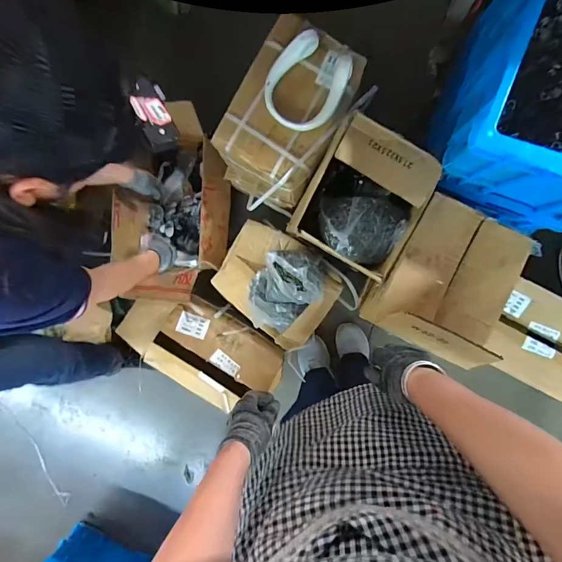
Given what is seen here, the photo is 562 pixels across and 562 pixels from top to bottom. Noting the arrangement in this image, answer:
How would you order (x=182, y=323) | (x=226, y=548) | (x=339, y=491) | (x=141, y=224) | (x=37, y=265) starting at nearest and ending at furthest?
(x=226, y=548) < (x=339, y=491) < (x=37, y=265) < (x=182, y=323) < (x=141, y=224)

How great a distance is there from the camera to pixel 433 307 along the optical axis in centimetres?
78.4

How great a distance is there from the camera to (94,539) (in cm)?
123.9

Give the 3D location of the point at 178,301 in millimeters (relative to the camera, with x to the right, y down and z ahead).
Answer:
(-287, 59, 1005)

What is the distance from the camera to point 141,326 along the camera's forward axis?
3.303 ft

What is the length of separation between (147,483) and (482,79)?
4.914 ft

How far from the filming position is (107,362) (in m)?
1.040

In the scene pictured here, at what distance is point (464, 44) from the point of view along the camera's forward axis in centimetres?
95.2

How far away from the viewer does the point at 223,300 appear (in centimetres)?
106.3

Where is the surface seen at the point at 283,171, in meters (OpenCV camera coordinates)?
(0.006, -0.249, 0.820)

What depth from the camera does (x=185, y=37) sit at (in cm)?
116.9

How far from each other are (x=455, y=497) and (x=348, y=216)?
561mm

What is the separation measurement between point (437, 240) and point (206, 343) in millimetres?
627

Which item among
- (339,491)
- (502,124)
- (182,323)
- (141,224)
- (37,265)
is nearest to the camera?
(339,491)

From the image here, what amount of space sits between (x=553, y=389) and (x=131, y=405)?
4.218 ft

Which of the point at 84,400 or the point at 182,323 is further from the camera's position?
the point at 84,400

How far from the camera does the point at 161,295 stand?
0.997m

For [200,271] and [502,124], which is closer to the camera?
[502,124]

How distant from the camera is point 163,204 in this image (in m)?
1.093

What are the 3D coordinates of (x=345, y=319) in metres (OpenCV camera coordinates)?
(0.205, 0.121, 1.144)

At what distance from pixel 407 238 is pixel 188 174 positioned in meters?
0.676

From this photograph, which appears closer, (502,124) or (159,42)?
(502,124)

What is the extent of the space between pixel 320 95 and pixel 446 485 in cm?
77.7
